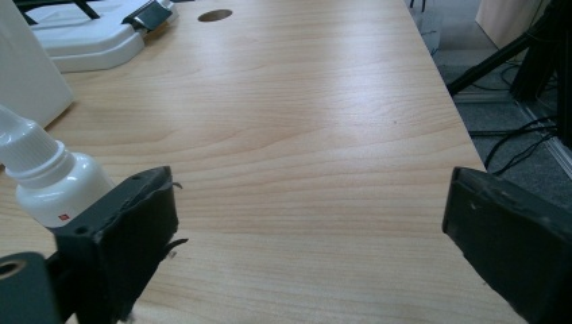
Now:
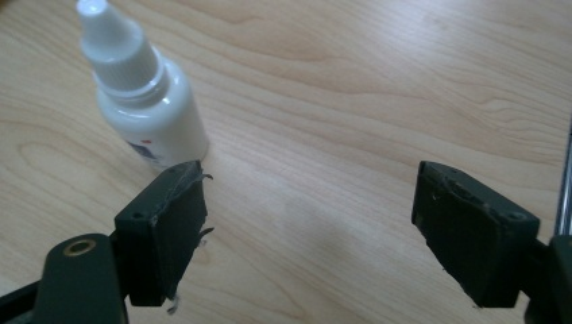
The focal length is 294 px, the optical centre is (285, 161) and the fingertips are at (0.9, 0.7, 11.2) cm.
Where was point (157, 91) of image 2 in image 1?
[60, 166]
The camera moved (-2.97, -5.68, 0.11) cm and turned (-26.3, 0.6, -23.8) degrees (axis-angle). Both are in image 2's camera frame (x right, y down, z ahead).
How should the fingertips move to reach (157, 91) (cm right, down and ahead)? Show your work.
Match in image 1: (60, 166)
Lens distortion: small
With the camera's turn undone = (60, 166) rotated by (26.3, -0.6, 23.8) degrees = (63, -93)
Parallax in y = -93 − 91 = -184 px
Pixels from centre = -93 − 161 = -254 px
Depth = (focal length × move down − pixels from centre × move ahead) / parallax = (294 × (-5.68) − (-254) × 0.11) / (-184) = (-1669.92 − (-27.94)) / (-184) = -1641.98 / (-184) = 8.9 cm
Right of the camera = (x − centre x) × depth / focal length = (157 − 285) × 8.9 / 294 = -3.9 cm
Down from the camera = (y − centre y) × depth / focal length = (91 − 161) × 8.9 / 294 = -2.1 cm
Offset = (right, down, depth) − fingertips = (-3.9, -2.1, 8.9) − (0.9, 0.7, 11.2) = (-4.8, -2.8, -2.3) cm
Would the fingertips close on that exact spot? no
